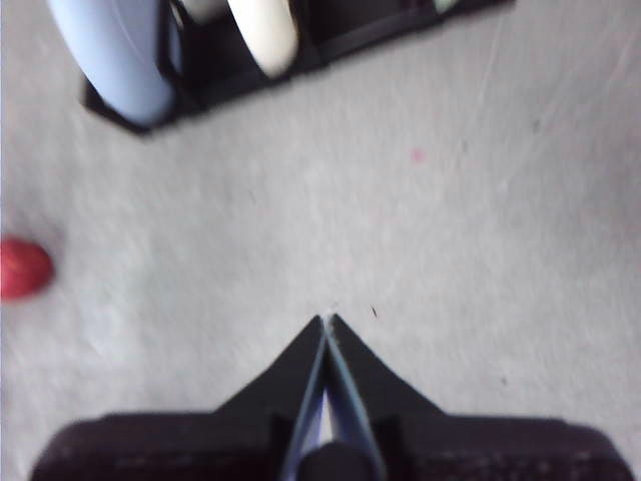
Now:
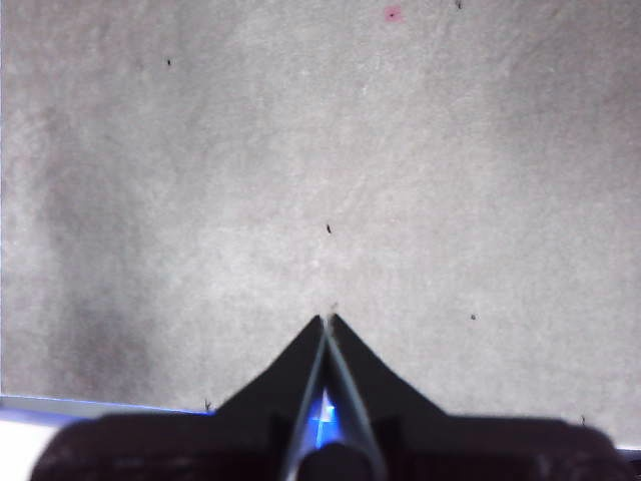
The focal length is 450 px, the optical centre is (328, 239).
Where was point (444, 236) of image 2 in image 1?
[471, 313]
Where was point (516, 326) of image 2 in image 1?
[544, 389]
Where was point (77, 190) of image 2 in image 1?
[168, 296]
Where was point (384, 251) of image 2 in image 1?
[422, 329]
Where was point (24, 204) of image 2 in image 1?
[122, 310]
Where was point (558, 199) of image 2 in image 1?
[560, 277]
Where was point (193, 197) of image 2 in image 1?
[263, 295]
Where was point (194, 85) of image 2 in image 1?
[269, 211]
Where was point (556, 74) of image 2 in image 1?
[542, 186]
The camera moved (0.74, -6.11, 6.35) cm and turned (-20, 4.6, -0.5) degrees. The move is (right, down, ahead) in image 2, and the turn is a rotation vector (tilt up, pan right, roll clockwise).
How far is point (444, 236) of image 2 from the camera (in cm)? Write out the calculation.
Same point in image 1: (471, 313)
Lens distortion: small
Corrected for the turn = (471, 313) rotated by (20, -4.6, 0.5) degrees = (432, 155)
Shift in y = 155 - 236 = -81 px
Pixels from centre = 155 - 239 = -84 px
Depth = (focal length * move down - pixels from centre * move ahead) / shift = (450 * (-6.11) - (-84) * 6.35) / (-81) = (-2749.5 - (-533.4)) / (-81) = -2216.1 / (-81) = 27.4 cm
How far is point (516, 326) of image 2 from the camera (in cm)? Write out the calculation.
Same point in image 1: (544, 389)
Lens distortion: small
Corrected for the turn = (544, 389) rotated by (20, -4.6, 0.5) degrees = (491, 226)
Shift in y = 226 - 326 = -100 px
Pixels from centre = 226 - 239 = -13 px
Depth = (focal length * move down - pixels from centre * move ahead) / shift = (450 * (-6.11) - (-13) * 6.35) / (-100) = (-2749.5 - (-82.55)) / (-100) = -2666.95 / (-100) = 26.7 cm
